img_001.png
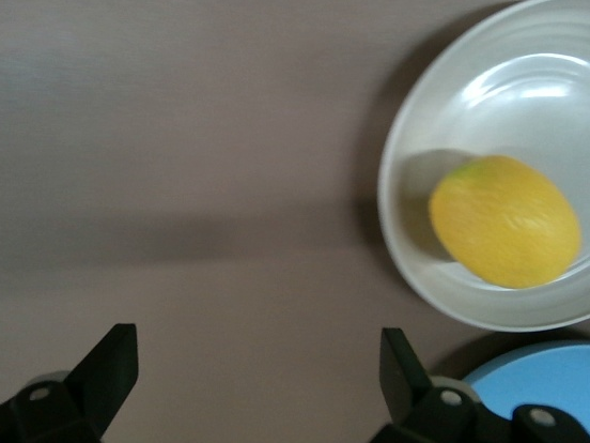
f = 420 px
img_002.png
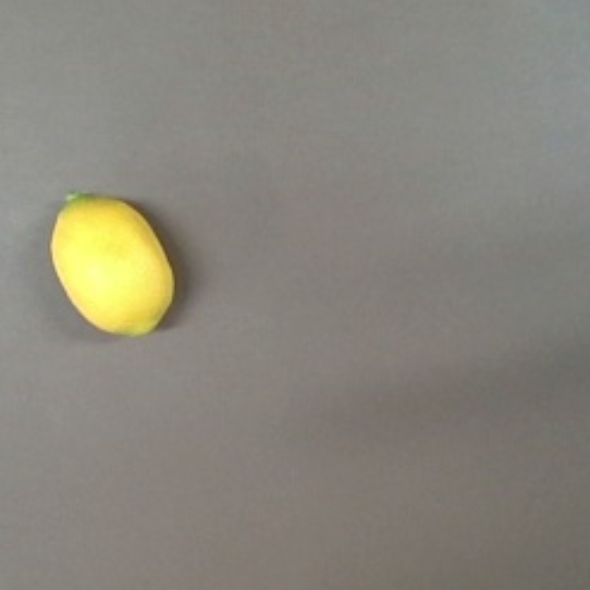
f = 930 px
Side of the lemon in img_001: right.
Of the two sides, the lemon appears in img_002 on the left.
